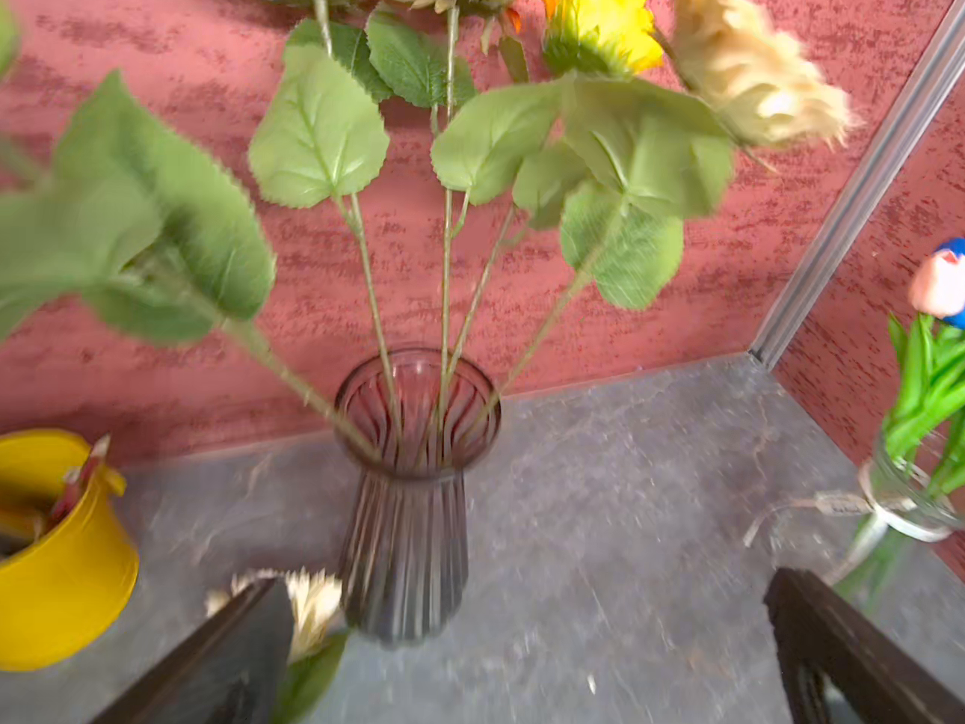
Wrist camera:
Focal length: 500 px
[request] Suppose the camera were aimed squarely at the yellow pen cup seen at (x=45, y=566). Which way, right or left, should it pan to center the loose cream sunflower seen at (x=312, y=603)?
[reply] Right
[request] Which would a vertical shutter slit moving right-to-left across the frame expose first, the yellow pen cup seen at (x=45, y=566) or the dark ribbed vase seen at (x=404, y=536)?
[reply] The dark ribbed vase
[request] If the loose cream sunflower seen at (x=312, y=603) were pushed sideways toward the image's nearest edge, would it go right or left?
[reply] Left
